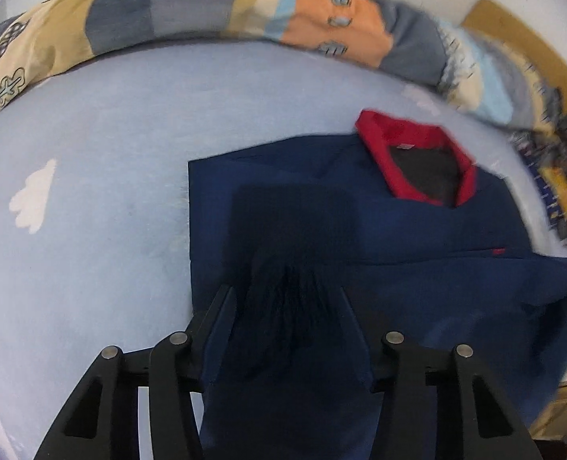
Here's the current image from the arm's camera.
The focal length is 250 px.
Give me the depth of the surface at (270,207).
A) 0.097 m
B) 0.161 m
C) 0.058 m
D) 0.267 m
B) 0.161 m
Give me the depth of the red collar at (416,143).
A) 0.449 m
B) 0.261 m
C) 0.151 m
B) 0.261 m
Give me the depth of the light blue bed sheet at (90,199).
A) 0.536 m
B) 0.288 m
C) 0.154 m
C) 0.154 m
